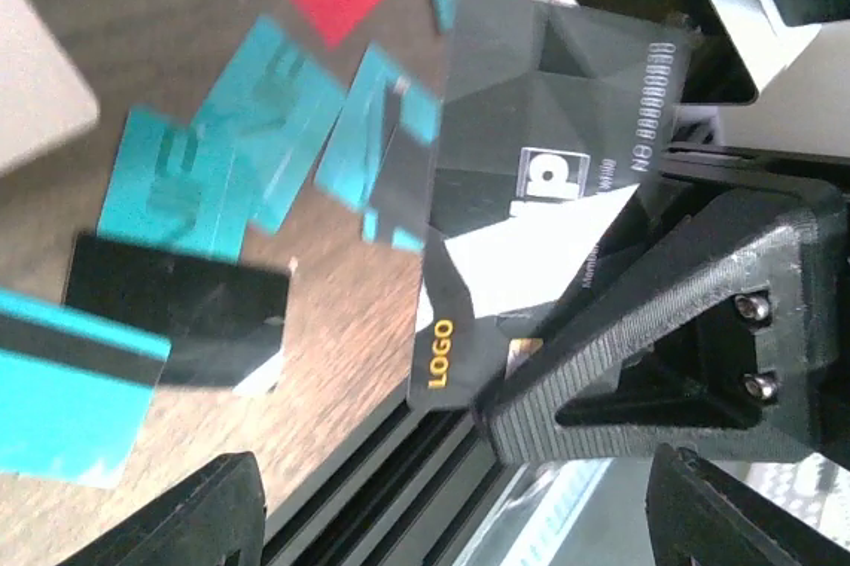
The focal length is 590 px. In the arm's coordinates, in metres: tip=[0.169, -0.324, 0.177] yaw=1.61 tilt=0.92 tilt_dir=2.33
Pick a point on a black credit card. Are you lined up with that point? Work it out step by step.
Black credit card: at (551, 134)
Where the gripper would land if lowered straight down: (133, 406)
Error right in the image: about 0.023 m
Error up in the image: about 0.063 m
Image right, in the arm's axes = (cos(yaw), sin(yaw)) = (cos(1.61), sin(1.61)) = (-0.039, 0.999)
Image up, in the arm's axes = (-sin(yaw), cos(yaw)) = (-0.999, -0.039)
Move = error right * image right + error up * image up = 0.023 * (-0.039, 0.999) + 0.063 * (-0.999, -0.039) = (-0.064, 0.021) m
Target = tip + move = (0.169, -0.324) + (-0.064, 0.021) = (0.105, -0.303) m
Length of the move = sqrt((-0.064)^2 + 0.021^2) = 0.067 m
Lined up (within 0.02 m)? 0.067 >= 0.02, so no
